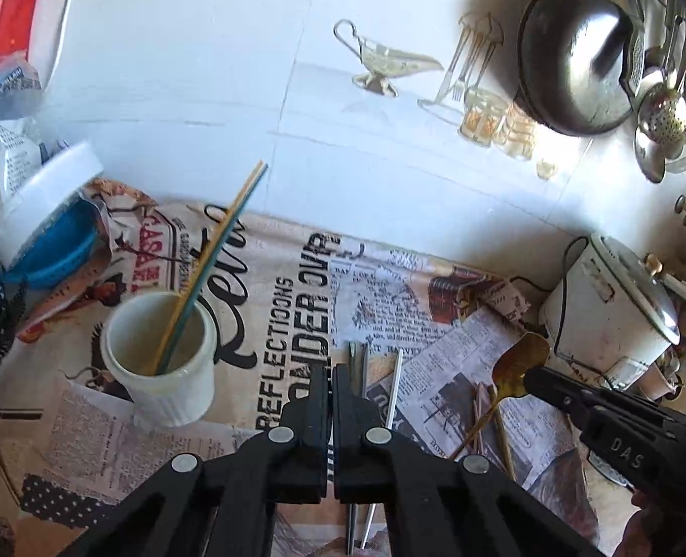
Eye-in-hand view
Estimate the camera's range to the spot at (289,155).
0.36 m
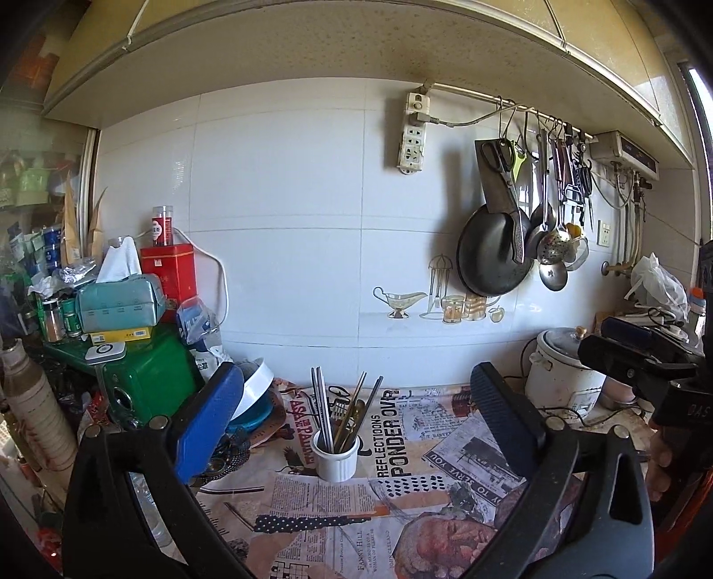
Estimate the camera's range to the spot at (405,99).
0.53 m
